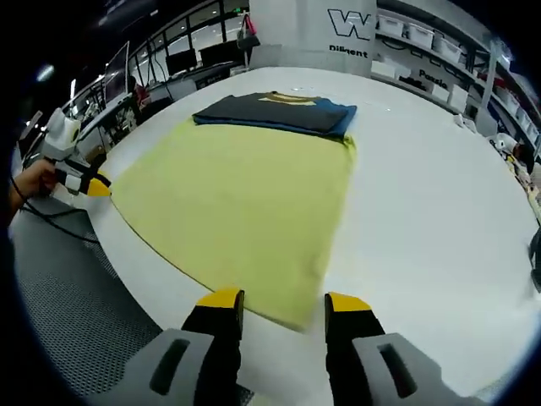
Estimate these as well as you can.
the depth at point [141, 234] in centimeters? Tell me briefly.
Roughly 15.5 cm from the viewpoint.
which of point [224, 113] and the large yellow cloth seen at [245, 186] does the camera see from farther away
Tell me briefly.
I think point [224, 113].
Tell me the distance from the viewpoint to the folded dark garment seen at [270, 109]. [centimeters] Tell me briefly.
The folded dark garment seen at [270, 109] sits about 31.0 cm away.
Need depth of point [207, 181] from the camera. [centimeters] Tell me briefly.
Looks like 19.8 cm.
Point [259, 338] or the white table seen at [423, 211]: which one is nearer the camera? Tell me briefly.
It's point [259, 338].
